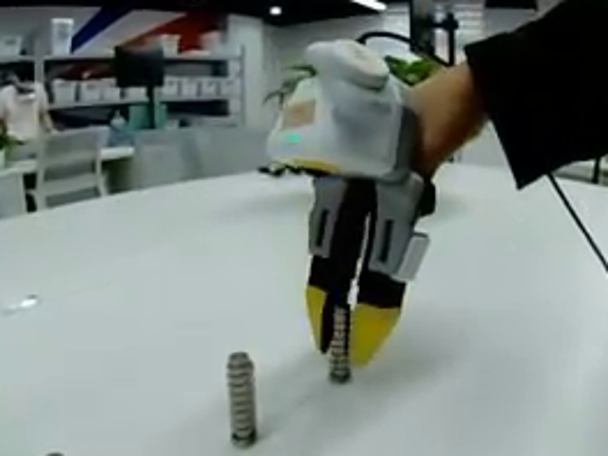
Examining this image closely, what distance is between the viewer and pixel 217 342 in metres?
0.403

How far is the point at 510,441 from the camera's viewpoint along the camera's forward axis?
262 mm

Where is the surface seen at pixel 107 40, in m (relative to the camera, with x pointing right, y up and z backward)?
(-2.554, 2.533, -5.705)

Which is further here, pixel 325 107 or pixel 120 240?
pixel 120 240

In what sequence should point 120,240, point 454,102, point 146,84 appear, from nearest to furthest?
point 454,102 → point 120,240 → point 146,84

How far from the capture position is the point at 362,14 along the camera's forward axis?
6520 millimetres

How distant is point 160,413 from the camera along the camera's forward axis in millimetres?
297

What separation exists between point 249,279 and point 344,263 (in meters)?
0.243

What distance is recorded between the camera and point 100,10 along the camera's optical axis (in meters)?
5.548

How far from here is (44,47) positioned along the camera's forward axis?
4.886m

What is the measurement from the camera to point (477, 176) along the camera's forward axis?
1.635 m

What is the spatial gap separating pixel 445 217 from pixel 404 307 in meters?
0.487

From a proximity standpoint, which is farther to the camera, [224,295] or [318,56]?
[224,295]

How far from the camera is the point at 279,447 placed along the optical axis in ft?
0.871

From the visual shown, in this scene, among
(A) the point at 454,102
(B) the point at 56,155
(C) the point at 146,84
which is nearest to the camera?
(A) the point at 454,102

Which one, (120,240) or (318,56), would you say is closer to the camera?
(318,56)

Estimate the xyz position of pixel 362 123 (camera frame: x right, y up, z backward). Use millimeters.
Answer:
(31, 57, -257)

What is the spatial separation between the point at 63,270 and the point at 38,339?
0.730 ft

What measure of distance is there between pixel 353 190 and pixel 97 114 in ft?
19.181

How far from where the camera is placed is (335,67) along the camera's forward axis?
24.8 cm

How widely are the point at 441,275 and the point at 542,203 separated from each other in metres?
0.737

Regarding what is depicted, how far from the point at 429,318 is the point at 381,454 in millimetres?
210

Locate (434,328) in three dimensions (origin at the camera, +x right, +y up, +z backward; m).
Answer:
(0.120, -0.091, -0.429)
